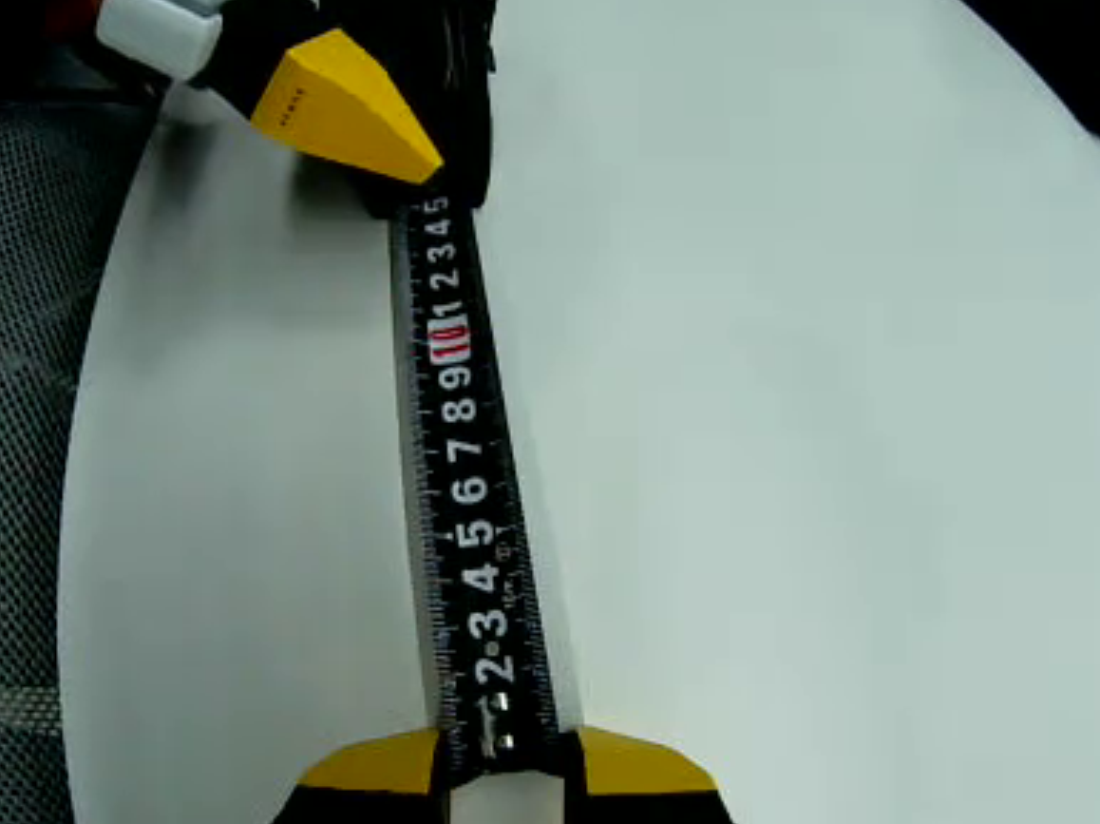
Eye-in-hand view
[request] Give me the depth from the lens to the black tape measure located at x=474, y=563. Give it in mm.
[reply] 120 millimeters
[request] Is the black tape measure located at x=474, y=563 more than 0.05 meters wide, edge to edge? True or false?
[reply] False
